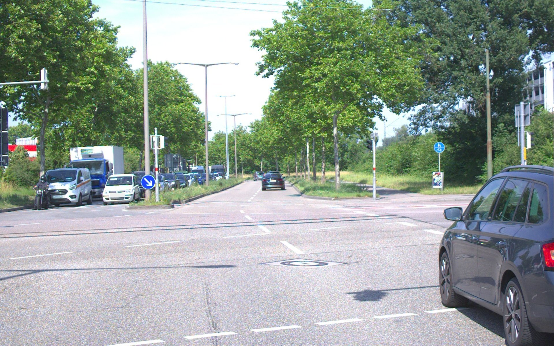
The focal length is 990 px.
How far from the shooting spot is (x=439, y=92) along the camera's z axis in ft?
203

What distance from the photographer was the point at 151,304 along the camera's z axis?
10609 mm

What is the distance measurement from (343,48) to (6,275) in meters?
43.4

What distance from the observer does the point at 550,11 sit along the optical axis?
62540 mm

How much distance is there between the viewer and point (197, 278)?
13.0 metres

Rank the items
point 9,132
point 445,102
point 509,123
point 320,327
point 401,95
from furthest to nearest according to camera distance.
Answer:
point 445,102 → point 509,123 → point 401,95 → point 9,132 → point 320,327

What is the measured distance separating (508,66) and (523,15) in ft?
14.0

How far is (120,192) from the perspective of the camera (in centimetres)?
4891

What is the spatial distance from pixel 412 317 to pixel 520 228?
2.10 m

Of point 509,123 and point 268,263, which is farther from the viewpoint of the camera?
point 509,123

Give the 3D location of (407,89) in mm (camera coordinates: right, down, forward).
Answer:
(7597, -4573, 56742)

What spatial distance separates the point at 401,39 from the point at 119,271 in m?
44.6

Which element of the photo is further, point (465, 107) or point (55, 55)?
point (465, 107)

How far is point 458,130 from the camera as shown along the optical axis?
221 ft

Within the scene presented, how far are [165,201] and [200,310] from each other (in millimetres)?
31255

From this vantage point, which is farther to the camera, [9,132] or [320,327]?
[9,132]

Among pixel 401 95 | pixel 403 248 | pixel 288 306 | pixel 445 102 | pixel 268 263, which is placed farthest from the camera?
pixel 445 102

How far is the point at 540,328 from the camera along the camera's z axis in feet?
23.7

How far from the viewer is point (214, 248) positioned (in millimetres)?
17687

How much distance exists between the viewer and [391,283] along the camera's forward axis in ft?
40.4

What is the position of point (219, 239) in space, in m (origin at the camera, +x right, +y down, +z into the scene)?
(-1.13, 1.42, 20.08)

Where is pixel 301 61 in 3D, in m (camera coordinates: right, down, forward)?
(1.62, -6.71, 61.71)

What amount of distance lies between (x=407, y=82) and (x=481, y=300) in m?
46.6
